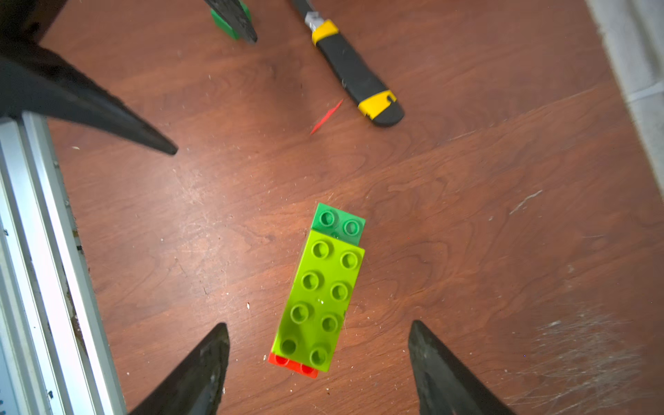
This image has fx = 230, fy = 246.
The black-and-yellow utility knife is how far from the camera? Use metres. Just the number.
0.270
Up or down in my own frame, to aim at the black-and-yellow utility knife?
up
For the next grasp on the black-and-yellow utility knife, shift left or shift right?
right
